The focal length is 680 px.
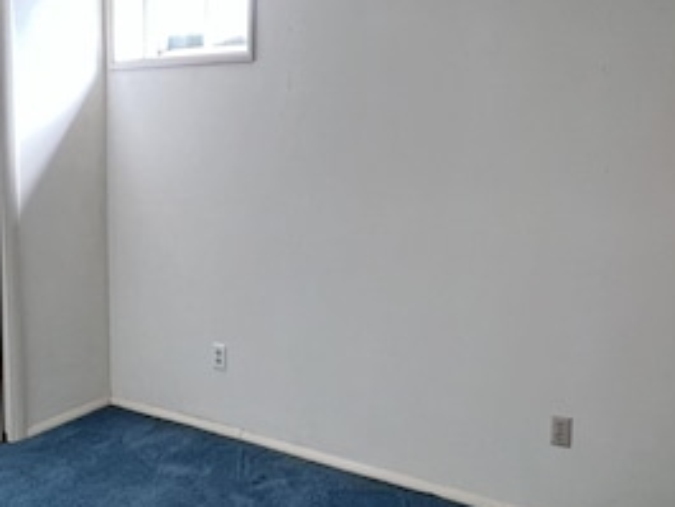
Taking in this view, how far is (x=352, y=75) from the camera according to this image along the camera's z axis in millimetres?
2762

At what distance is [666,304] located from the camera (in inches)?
90.5

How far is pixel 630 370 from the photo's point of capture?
7.79ft

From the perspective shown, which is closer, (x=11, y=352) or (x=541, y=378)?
(x=541, y=378)

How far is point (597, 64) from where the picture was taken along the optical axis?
2.32 m

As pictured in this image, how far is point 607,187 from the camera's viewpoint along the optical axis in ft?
7.69

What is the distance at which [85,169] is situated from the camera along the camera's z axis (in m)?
3.39

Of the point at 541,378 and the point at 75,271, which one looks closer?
the point at 541,378

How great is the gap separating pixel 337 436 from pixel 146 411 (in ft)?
3.70

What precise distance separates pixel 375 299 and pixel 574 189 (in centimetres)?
90

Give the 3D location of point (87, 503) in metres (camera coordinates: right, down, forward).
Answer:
(-0.97, 0.96, 2.64)

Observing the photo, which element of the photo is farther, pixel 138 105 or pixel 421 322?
pixel 138 105

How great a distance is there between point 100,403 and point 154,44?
1.90 m

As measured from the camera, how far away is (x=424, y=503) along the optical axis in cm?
271

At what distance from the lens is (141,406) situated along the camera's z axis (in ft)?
11.7

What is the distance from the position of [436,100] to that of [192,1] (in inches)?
57.3

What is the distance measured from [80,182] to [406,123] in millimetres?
1717

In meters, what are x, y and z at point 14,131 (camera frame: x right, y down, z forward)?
(-1.46, -0.56, 3.03)

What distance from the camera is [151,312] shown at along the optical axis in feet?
11.4

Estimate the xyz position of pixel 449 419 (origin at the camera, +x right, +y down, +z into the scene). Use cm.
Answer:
(44, 65, 273)

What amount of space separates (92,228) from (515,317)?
216 centimetres
